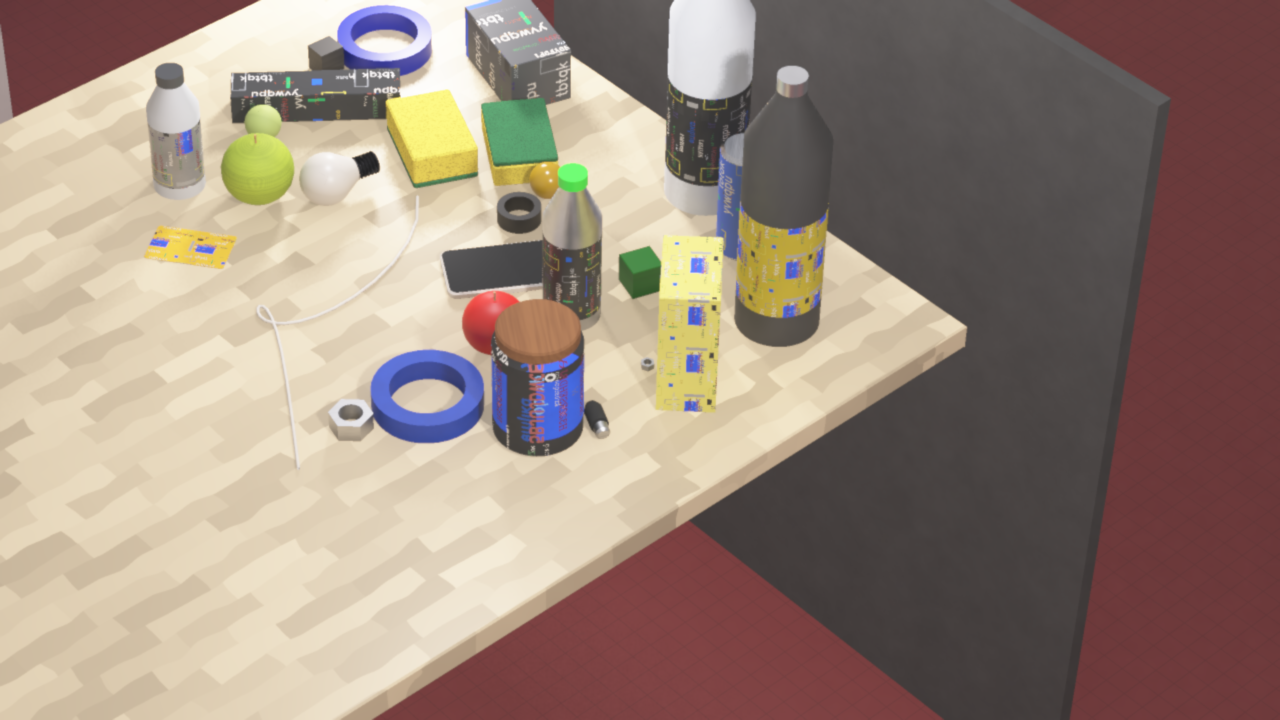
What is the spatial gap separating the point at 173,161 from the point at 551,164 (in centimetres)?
39.9

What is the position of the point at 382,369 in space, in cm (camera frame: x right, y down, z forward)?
(-25.6, 0.9, 321.8)

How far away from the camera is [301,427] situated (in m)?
3.188

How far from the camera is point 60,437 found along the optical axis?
3.170m

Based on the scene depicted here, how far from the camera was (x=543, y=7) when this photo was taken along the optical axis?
17.433 feet

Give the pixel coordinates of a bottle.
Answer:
[175,135]

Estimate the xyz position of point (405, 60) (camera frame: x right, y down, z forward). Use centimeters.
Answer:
(-26.1, -33.4, 360.8)

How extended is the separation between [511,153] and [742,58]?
29.5cm

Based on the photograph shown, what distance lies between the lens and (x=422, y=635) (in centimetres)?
298.3

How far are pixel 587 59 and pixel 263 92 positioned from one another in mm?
678

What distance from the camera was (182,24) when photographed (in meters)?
5.257

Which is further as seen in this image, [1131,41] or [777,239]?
[1131,41]

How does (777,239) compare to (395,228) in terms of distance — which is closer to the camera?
(777,239)

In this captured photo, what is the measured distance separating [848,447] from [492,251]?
0.820 m

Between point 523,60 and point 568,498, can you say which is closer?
point 568,498

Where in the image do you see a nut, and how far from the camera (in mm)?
(351,427), 3162 mm

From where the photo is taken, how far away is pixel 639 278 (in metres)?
3.327

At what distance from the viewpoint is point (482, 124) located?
3.534 meters

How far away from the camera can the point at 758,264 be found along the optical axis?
10.593 ft
